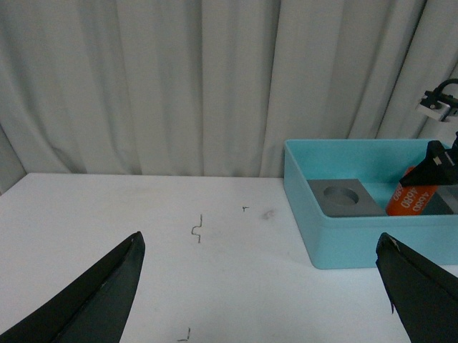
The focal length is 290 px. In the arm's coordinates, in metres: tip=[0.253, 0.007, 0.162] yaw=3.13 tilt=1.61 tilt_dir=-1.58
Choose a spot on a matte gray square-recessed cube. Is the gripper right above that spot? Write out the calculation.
Matte gray square-recessed cube: at (340, 198)
Where the gripper would land: below the picture
Error right in the picture ≈ 0.169 m
Error up in the picture ≈ 0.287 m
Picture right, in the arm's axes = (cos(yaw), sin(yaw)) = (cos(3.13), sin(3.13)) = (-1.000, 0.012)
Picture up, in the arm's axes = (-sin(yaw), cos(yaw)) = (-0.012, -1.000)
Move = error right × picture right + error up × picture up = 0.169 × (-1.000, 0.012) + 0.287 × (-0.012, -1.000) = (-0.172, -0.285) m
New position = tip + move = (0.253, 0.007) + (-0.172, -0.285) = (0.081, -0.278) m
Length of the move = √((-0.172)² + (-0.285)²) = 0.333 m
Lined up (within 0.02 m)? 0.333 ≥ 0.02, so no
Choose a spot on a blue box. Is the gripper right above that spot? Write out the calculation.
Blue box: at (339, 243)
Where the gripper would land: below the picture
Error right in the picture ≈ 0.144 m
Error up in the picture ≈ 0.210 m
Picture right, in the arm's axes = (cos(yaw), sin(yaw)) = (cos(3.13), sin(3.13)) = (-1.000, 0.012)
Picture up, in the arm's axes = (-sin(yaw), cos(yaw)) = (-0.012, -1.000)
Move = error right × picture right + error up × picture up = 0.144 × (-1.000, 0.012) + 0.210 × (-0.012, -1.000) = (-0.147, -0.208) m
New position = tip + move = (0.253, 0.007) + (-0.147, -0.208) = (0.106, -0.201) m
Length of the move = √((-0.147)² + (-0.208)²) = 0.255 m
Lined up (within 0.02 m)? 0.255 ≥ 0.02, so no
